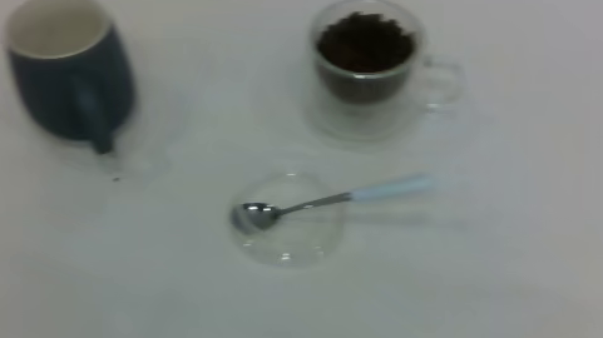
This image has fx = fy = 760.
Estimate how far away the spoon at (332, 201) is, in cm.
56.9
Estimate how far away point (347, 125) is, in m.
0.603
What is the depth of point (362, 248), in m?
0.545
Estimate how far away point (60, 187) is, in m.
0.578
